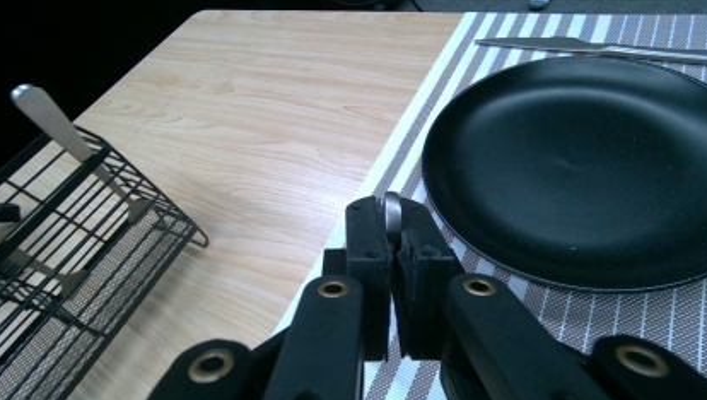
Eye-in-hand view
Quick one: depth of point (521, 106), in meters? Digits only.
0.314

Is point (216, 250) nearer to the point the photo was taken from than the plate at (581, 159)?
no

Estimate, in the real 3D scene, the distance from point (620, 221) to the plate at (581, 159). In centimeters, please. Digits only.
5.6

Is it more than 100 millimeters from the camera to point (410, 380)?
yes

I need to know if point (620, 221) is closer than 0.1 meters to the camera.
no

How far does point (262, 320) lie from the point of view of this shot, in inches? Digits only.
11.0

